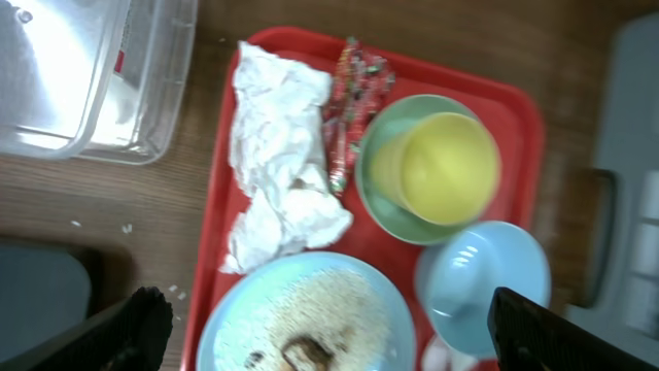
Query: Nudging the smooth small yellow cup sideways with fingers on its right side in the camera's view: toward the gripper or away from the gripper?
Result: toward the gripper
Query: Would the part of the red serving tray at (x=505, y=108) be in the half of this photo touching the neighbouring image if the neighbour went on the left?
Result: no
Query: If the photo were rotated 360 degrees, which side would the smooth small yellow cup end up on, right or left?
Result: right
